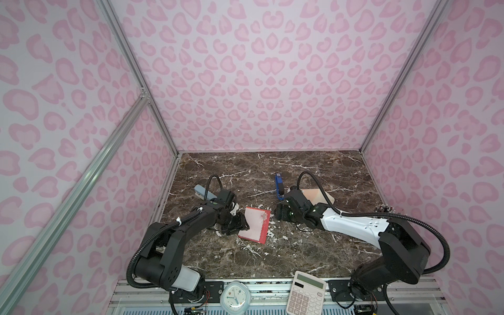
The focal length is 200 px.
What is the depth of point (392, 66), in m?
0.884
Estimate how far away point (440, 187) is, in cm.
75.6
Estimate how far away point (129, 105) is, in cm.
85.6
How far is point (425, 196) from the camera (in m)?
0.828
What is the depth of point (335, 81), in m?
0.941
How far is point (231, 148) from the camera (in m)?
1.259
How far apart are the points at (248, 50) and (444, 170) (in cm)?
90.7
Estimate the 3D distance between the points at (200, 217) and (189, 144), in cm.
77.0
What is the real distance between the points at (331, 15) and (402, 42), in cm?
32.5
